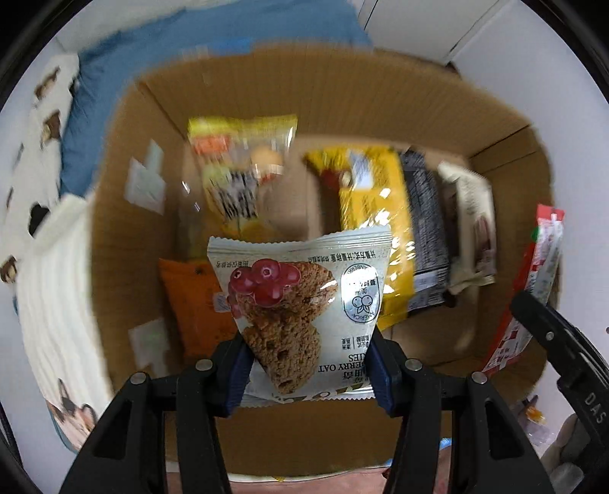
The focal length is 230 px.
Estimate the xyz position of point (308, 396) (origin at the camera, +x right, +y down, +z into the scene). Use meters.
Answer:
(0.001, 0.058, 0.086)

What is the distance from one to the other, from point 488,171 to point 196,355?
327 millimetres

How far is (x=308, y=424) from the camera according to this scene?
13.4 centimetres

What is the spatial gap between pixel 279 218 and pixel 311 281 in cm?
11.3

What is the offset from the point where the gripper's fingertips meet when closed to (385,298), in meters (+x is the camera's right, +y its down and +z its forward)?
(0.058, -0.004, 0.033)

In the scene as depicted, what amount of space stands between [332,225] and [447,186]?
0.112 m

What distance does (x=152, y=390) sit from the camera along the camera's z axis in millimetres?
58

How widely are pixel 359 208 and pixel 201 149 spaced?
0.118 m

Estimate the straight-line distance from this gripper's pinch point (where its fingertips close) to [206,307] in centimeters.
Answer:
7.3

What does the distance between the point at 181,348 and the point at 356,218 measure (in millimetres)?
183

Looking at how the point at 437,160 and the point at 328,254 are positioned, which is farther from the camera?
the point at 437,160

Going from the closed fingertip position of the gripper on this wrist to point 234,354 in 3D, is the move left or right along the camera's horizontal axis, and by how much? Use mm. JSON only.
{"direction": "left", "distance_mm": 26}

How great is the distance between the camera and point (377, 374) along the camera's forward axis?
0.242ft

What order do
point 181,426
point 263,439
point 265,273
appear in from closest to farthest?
1. point 181,426
2. point 265,273
3. point 263,439

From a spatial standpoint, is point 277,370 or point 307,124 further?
point 307,124

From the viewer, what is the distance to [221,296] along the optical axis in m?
0.151

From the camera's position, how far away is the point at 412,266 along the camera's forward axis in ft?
0.541

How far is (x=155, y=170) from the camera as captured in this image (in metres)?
0.146

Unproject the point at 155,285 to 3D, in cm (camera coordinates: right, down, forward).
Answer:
(-11.7, 2.2, 15.3)

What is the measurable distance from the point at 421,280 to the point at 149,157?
9.07 inches

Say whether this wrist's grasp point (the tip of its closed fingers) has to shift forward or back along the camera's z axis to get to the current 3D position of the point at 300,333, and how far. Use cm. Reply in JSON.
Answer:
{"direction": "back", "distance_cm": 5.0}

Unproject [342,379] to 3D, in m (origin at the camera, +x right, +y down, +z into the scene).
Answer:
(0.014, 0.049, 0.084)

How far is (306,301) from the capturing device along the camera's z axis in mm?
80

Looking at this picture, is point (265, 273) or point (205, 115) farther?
point (205, 115)

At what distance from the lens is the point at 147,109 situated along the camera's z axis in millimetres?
114

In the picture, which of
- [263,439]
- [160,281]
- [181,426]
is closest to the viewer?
[181,426]

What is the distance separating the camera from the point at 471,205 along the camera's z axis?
0.167 meters
